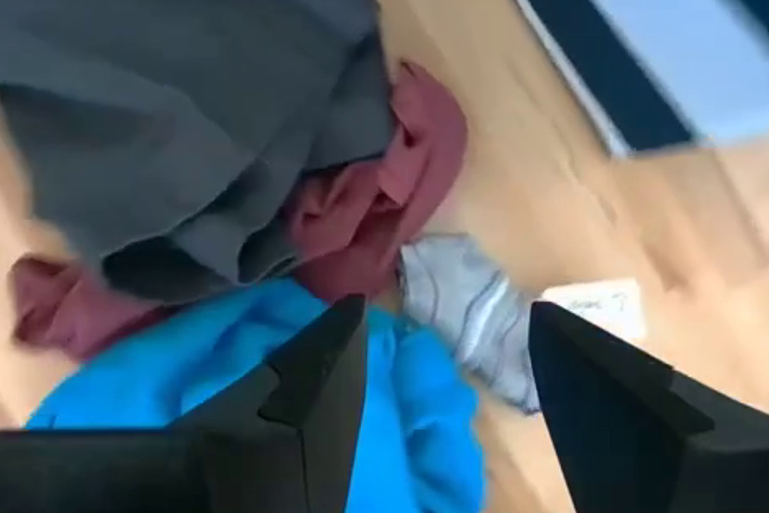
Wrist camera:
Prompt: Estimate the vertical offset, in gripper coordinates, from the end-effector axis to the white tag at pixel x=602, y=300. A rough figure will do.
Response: It's 8 centimetres down.

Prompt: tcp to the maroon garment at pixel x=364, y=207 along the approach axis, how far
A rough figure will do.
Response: Close to 17 centimetres.

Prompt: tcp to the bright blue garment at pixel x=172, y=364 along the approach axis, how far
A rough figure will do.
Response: Close to 10 centimetres.

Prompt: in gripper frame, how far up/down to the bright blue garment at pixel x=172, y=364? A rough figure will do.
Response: You'd move 8 centimetres down.

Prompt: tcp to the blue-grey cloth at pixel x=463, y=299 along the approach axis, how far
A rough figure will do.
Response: Close to 15 centimetres.

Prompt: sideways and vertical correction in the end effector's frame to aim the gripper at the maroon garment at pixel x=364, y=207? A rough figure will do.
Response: Shift 3 centimetres left and 3 centimetres down.

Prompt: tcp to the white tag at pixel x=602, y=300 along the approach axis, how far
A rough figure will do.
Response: Close to 17 centimetres.

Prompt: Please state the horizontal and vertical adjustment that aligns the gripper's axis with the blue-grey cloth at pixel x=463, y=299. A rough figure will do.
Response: Move 2 centimetres right and 8 centimetres down.

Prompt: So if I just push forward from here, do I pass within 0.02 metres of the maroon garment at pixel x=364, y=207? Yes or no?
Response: No

